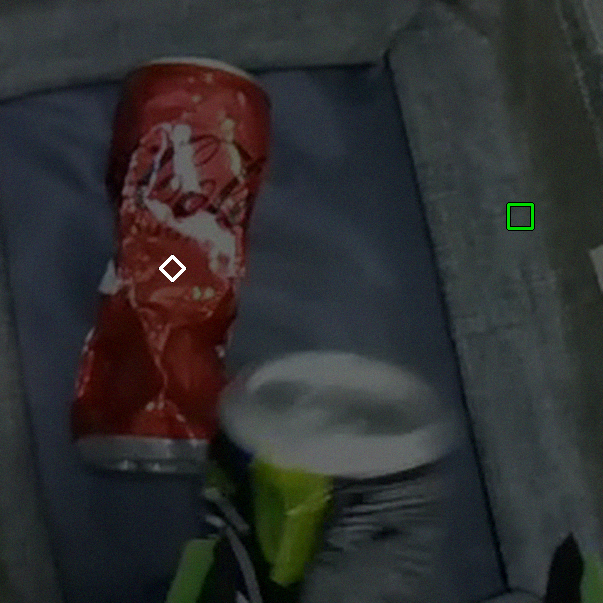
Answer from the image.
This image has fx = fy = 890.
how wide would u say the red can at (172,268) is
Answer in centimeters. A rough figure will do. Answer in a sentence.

To grasp the red can at (172,268), the gripper must open about 4 cm.

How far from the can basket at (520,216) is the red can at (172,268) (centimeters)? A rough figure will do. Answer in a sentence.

The straight-line distance between the red can at (172,268) and the can basket at (520,216) is 13 cm.

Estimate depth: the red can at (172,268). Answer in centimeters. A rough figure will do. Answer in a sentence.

The range from the camera to the red can at (172,268) is 26 cm.

